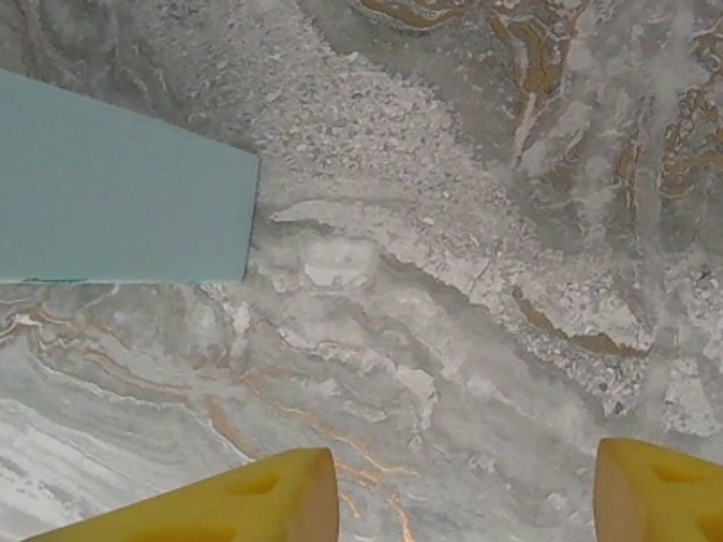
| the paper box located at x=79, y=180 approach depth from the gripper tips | 76 millimetres |
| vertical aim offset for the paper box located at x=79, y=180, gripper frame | 11 millimetres up |
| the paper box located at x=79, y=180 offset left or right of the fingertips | 86 millimetres to the left |
